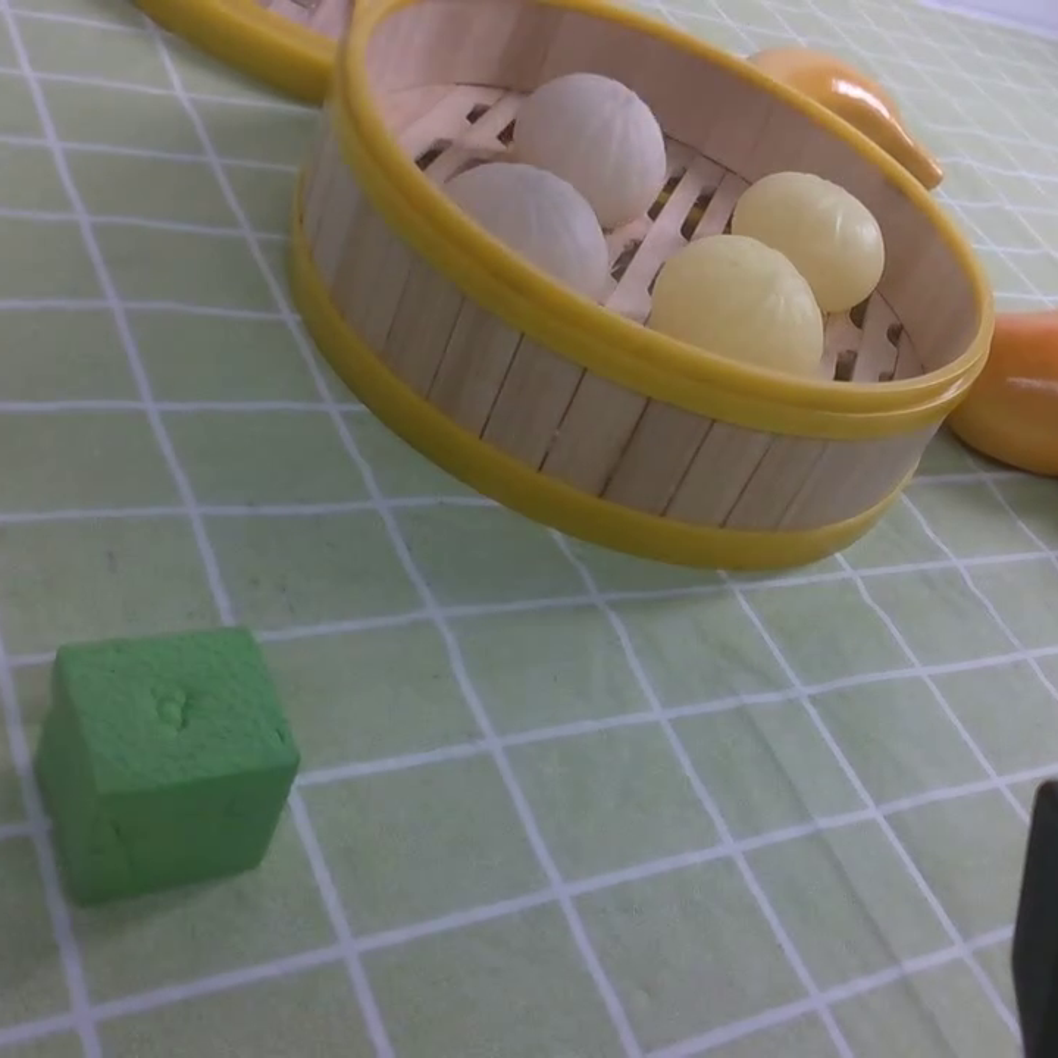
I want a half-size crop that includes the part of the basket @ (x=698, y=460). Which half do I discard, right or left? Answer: Left.
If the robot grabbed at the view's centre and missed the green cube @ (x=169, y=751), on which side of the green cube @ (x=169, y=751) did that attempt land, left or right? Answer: Right.
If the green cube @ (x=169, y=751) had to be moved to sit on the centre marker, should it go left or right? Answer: Right.
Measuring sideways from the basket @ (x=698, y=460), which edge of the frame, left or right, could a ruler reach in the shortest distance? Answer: Right.
